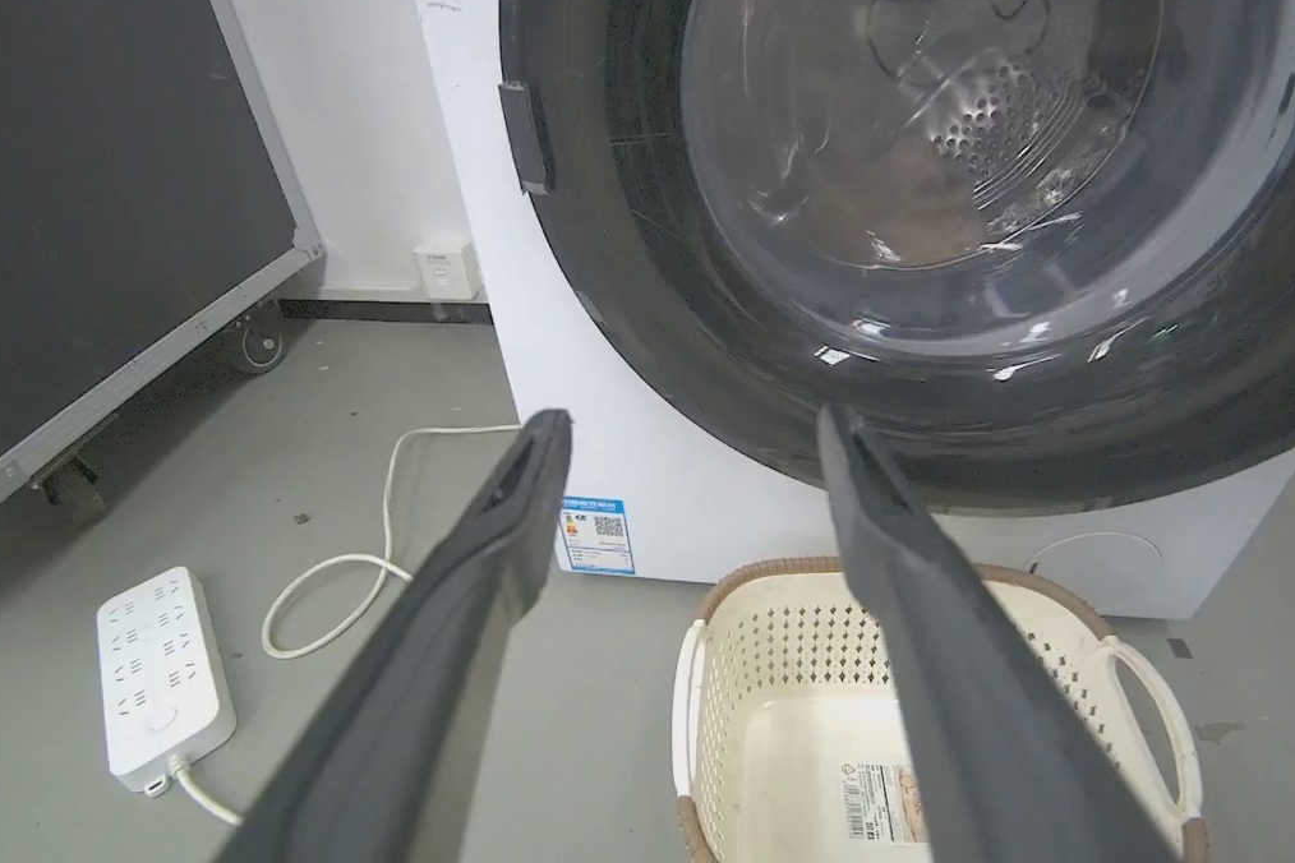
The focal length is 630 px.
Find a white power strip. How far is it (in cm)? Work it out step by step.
Pixel: (170, 714)
Edges: (102, 697), (221, 667)
Apparent span = √((221 − 102)² + (697 − 667)²) = 123 px
Actual span ≈ 11.2 cm
Depth = focal length × actual span ÷ apparent span = 630 × 11.2 ÷ 123 = 57.4 cm
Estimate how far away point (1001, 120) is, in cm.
38.1
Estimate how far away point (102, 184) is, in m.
0.733
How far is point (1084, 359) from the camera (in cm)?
38.2
